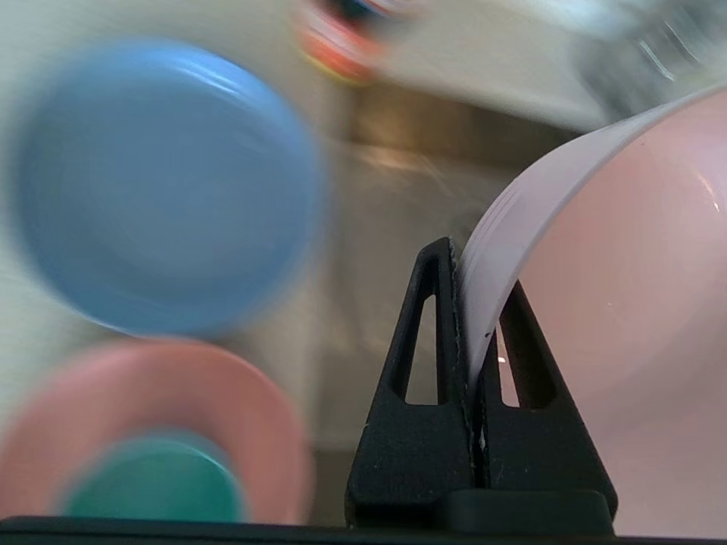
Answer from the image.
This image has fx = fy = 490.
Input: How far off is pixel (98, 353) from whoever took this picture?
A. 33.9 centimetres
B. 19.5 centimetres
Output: A
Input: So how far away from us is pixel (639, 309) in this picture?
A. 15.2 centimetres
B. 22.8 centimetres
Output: A
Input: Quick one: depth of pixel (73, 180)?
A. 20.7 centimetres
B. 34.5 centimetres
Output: B
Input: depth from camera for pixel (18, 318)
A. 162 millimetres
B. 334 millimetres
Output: B
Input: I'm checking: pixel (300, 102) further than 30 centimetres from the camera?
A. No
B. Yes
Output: B
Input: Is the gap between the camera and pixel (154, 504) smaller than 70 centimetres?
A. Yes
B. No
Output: A
